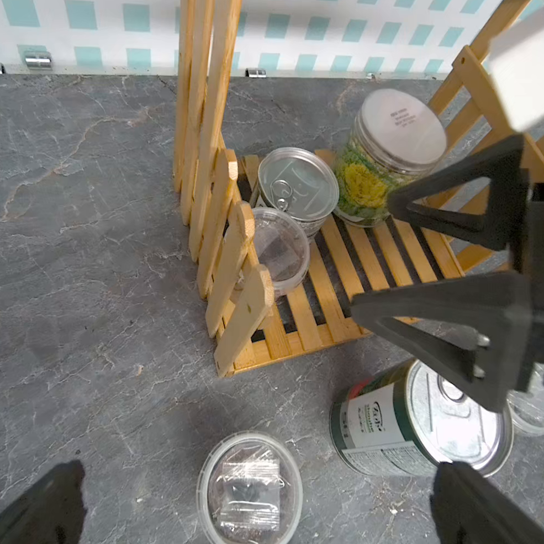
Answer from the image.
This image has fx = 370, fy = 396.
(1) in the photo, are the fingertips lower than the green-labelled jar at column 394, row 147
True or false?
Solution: true
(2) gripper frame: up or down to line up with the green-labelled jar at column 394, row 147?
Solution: up
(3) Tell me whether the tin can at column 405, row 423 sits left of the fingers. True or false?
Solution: false
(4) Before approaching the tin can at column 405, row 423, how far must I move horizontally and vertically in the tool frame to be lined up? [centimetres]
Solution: 9.2 cm right, then 8.9 cm down
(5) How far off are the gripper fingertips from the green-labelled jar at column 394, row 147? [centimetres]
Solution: 29.6 cm
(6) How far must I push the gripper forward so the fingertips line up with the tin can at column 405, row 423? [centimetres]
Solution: 10.2 cm
